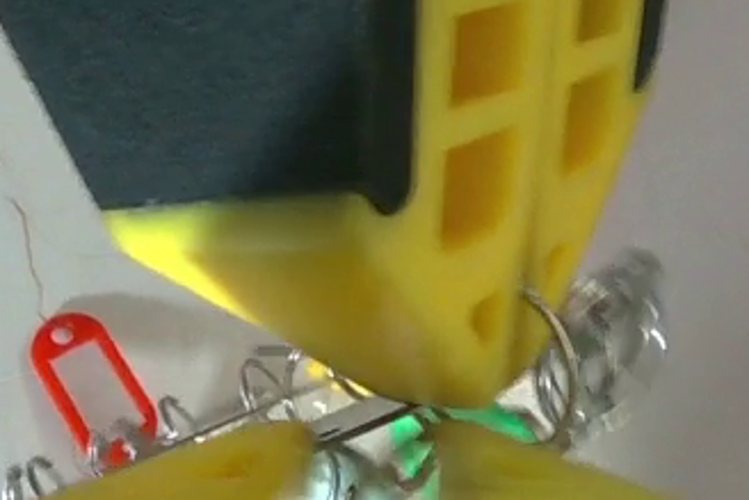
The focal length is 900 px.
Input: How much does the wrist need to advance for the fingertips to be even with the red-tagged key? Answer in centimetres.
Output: 13.9 centimeters
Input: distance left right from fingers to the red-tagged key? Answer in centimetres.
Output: 8.8 centimeters to the left
